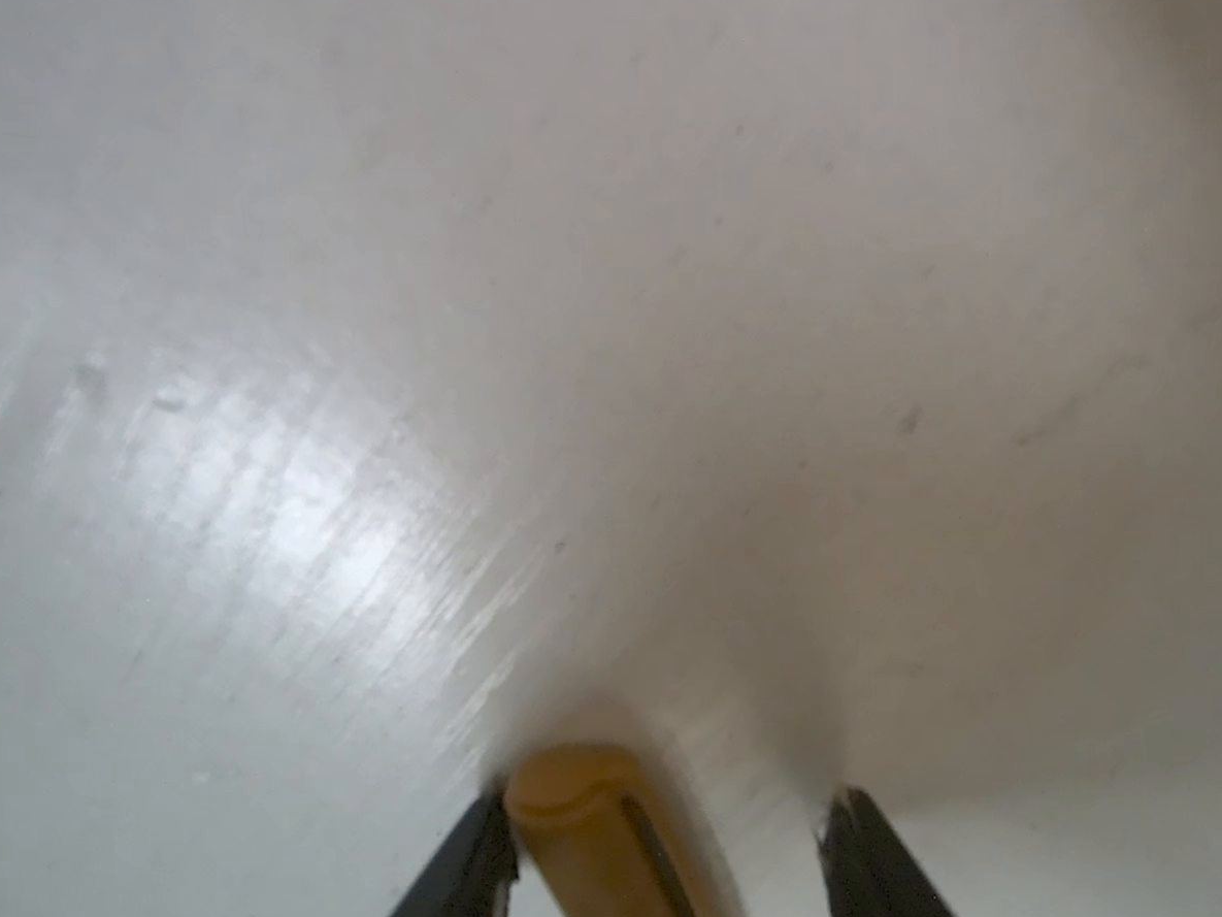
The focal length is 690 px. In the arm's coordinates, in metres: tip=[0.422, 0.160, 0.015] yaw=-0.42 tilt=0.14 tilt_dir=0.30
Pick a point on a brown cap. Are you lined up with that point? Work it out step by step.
Brown cap: pixel (620, 887)
Where the gripper would land: (662, 834)
Offset right in the picture ≈ -0.007 m
Offset up in the picture ≈ 0.001 m
Picture right, in the arm's axes = (cos(yaw), sin(yaw)) = (cos(-0.42), sin(-0.42)) = (0.913, -0.408)
Picture up, in the arm's axes = (-sin(yaw), cos(yaw)) = (0.408, 0.913)
Move = offset right × picture right + offset up × picture up = -0.007 × (0.913, -0.408) + 0.001 × (0.408, 0.913) = (-0.006, 0.004) m
Target = tip + move = (0.422, 0.160) + (-0.006, 0.004) = (0.416, 0.164) m
Length of the move = √((-0.006)² + 0.004²) = 0.007 m
Lined up (within 0.02 m)? 0.007 < 0.02, so yes
